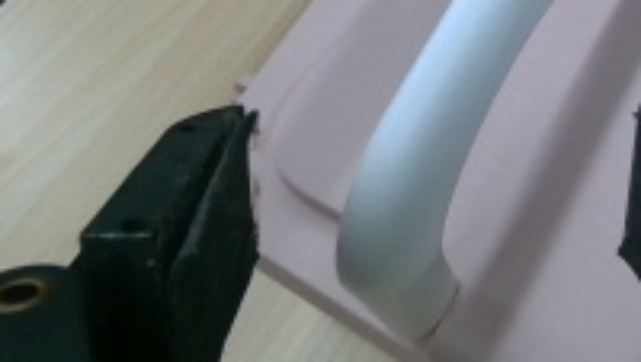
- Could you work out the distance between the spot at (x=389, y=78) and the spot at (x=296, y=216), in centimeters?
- 5 cm
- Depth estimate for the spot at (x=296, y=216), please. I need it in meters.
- 0.19 m
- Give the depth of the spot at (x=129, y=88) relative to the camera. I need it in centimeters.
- 39 cm
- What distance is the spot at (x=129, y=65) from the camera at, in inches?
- 16 in
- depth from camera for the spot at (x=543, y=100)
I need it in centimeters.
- 17 cm
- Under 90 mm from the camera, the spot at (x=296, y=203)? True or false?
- false
